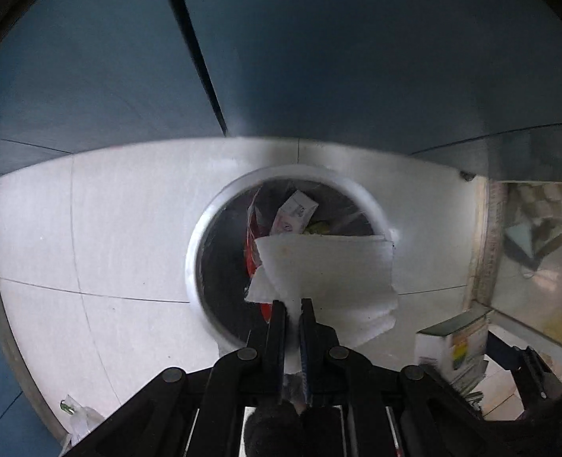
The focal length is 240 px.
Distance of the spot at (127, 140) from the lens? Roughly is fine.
401 mm
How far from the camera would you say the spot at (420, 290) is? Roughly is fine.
602 mm
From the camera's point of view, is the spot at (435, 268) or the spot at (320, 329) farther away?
The spot at (435, 268)
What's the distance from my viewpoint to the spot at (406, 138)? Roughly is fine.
352 mm
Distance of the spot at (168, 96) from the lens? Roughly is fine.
214 mm
